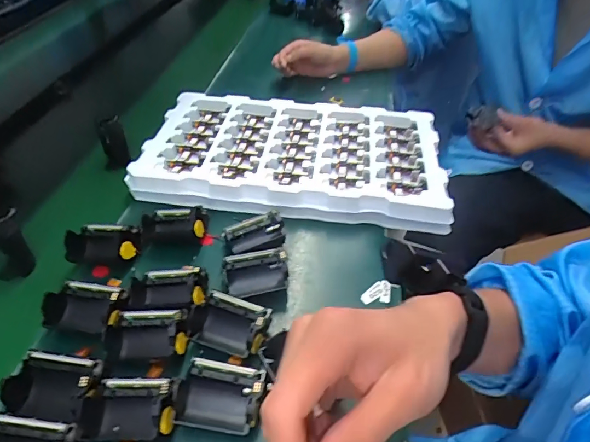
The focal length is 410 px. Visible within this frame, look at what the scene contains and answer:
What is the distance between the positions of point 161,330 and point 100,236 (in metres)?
0.16

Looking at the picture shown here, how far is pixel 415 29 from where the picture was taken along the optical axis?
758 mm

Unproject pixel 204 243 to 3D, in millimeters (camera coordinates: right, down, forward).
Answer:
(-112, 27, 505)

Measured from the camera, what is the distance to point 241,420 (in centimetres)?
34.4

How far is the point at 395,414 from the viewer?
19.3 cm

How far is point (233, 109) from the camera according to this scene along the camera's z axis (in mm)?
678

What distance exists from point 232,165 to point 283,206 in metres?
0.11

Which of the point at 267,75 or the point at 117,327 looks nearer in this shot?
the point at 117,327

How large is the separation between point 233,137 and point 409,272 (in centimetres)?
41.7

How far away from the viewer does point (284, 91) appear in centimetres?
87.5

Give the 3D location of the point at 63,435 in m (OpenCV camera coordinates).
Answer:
(-0.183, 0.169, 0.322)

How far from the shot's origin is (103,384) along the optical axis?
0.36 metres

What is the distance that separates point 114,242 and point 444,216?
0.40 m

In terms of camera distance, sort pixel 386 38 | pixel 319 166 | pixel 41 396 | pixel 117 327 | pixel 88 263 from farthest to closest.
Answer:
pixel 386 38, pixel 319 166, pixel 88 263, pixel 117 327, pixel 41 396

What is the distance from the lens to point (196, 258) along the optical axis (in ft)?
1.63

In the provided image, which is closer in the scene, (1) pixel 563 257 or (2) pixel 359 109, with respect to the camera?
(1) pixel 563 257

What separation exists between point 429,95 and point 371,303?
0.76 metres

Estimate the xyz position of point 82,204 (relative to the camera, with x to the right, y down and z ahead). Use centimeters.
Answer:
(-32.2, -2.5, 61.9)

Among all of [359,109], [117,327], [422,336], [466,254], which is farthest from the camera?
[466,254]

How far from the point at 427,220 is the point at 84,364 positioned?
40.7cm

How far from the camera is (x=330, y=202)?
0.52 meters

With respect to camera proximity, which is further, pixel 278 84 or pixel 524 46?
pixel 278 84

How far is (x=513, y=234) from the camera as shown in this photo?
86.5cm
